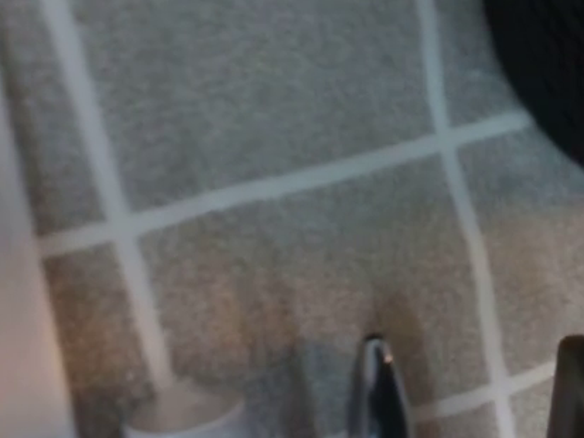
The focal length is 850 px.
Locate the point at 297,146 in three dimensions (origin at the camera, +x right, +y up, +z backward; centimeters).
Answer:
(0.1, 1.0, -11.9)

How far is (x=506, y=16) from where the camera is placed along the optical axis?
0.401ft

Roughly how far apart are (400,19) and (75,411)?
0.228 feet

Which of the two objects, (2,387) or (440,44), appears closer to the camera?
(2,387)

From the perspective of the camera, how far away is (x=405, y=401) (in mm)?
124

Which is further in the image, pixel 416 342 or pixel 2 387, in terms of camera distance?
pixel 416 342

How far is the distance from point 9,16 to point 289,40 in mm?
35

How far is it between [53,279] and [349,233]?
0.134ft

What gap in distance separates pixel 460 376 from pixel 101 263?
58 mm

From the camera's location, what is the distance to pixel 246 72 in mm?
115

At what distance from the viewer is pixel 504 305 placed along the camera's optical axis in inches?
5.25

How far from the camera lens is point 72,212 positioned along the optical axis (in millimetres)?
109

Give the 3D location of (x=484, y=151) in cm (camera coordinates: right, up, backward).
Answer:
(2.9, 1.0, -12.9)

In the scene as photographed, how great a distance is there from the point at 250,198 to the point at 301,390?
0.029m

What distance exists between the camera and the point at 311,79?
0.119 m

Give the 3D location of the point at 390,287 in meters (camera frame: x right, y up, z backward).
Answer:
(0.015, -0.010, -0.126)

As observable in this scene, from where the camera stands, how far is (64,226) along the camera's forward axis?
4.28 inches

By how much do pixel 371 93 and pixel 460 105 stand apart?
0.015 metres

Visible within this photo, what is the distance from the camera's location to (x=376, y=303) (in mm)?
126

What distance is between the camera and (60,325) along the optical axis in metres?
0.109
